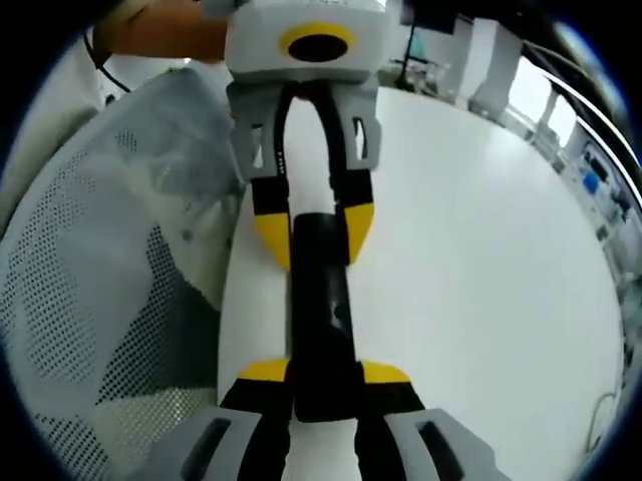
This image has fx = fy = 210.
**For point (459,167) and point (464,330), how much farther from the camera is the first? (Unit: cm) No need to be exact.**
Approximately 12 cm.

**Report the point-to-point distance between point (350,122) and point (336,267). (Unit: cm) No need to be exact.**
Approximately 9 cm.

**camera to point (239,136) distance pls
(Unit: cm) No need to be exact.**
Approximately 10 cm.

**What distance separates point (471,278) from the camera? (Unit: cm) No need to be exact.**
Approximately 16 cm.

**Distance, point (239,136) to point (459,167)? (Unit: cm) No need to be exact.**
Approximately 31 cm.

**Not the pixel distance, the real one: how far is point (464,330) from point (368,353)? (Unit: cm) No need to be exact.**
Approximately 8 cm.

